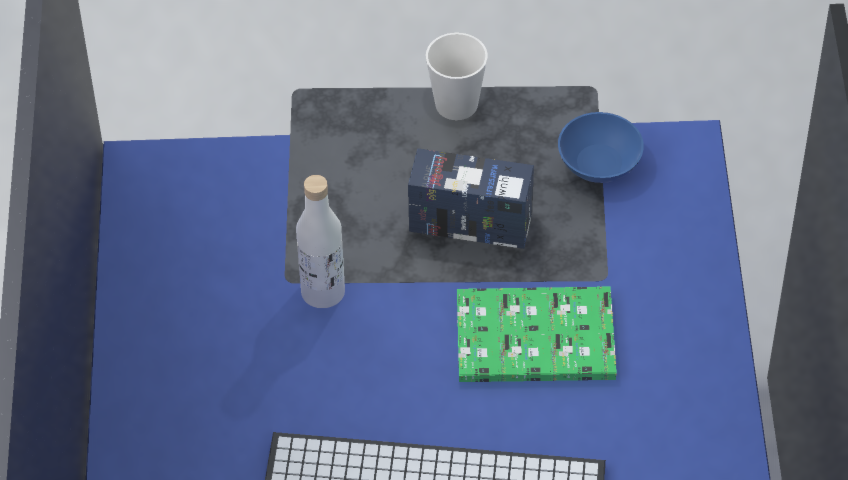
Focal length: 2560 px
Relative to the camera, the bottle seen at (320,247) sits at a depth of 3.4 m.
Seen from the camera, the box seen at (470,198) lies at a depth of 3.5 m.
The estimated depth of the book seen at (535,334) from the camera is 3.4 m.
Of the surface at (766,274) and the bowl seen at (600,146), the one in front from the camera's view is the bowl seen at (600,146).
In camera coordinates, the surface at (512,323) has a depth of 3.4 m.
The 3D distance between the surface at (19,187) and the box seen at (470,198) comes to 0.8 m.
